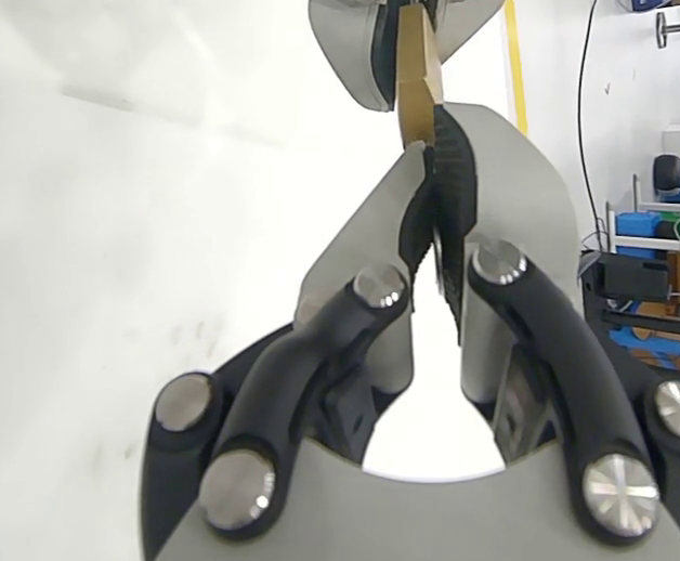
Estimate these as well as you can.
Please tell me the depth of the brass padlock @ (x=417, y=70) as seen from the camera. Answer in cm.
About 13.3 centimeters from the camera.
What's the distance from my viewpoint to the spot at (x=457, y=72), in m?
Depth: 0.397 meters.
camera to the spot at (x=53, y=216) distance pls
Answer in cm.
Estimated at 20.9 centimeters.
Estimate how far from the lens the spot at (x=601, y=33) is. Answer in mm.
2499 millimeters from the camera.
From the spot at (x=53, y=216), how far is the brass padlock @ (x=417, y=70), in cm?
Around 15.4 centimeters.
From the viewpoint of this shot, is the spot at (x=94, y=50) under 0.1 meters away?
No.
